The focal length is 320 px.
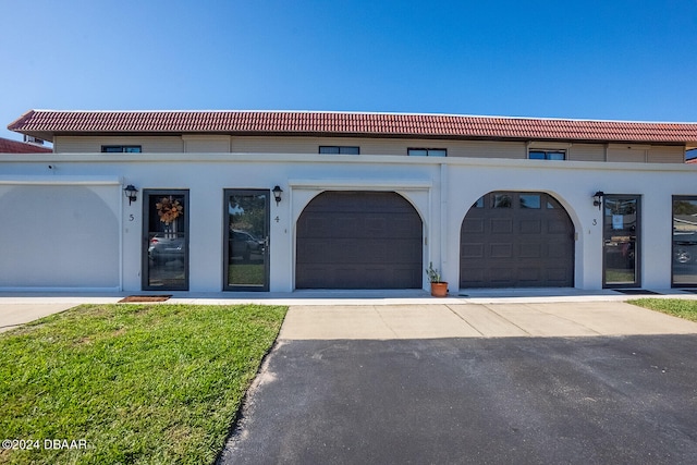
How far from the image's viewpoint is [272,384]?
3203 mm

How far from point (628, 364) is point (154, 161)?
9132 millimetres

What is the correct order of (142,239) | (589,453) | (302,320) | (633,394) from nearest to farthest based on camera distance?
(589,453) < (633,394) < (302,320) < (142,239)

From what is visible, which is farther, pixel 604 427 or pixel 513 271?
pixel 513 271

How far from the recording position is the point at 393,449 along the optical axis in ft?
7.59

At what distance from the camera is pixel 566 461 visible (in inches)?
86.8

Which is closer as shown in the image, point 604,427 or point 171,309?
point 604,427

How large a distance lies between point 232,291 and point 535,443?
21.6 feet

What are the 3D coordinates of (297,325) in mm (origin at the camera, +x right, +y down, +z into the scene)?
(-799, 1461, 5117)

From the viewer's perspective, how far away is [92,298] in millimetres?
6719

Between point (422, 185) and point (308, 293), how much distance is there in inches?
144

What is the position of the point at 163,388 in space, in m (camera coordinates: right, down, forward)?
(-1.67, 1.41, 2.94)

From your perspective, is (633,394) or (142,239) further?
(142,239)

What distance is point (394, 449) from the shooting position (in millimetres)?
2316

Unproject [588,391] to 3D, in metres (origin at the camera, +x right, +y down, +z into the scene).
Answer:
(2.32, 1.54, 3.14)

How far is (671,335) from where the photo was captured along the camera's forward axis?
467 cm

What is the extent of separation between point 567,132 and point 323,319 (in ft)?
36.7

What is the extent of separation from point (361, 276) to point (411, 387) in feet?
15.5

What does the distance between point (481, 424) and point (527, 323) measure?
10.5 ft

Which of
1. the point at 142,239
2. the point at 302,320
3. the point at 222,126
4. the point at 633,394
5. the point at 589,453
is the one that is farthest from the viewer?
the point at 222,126

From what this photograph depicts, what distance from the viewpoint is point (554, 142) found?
11633 millimetres

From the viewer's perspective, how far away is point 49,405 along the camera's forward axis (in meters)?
2.68

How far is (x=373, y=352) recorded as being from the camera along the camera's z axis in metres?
4.09
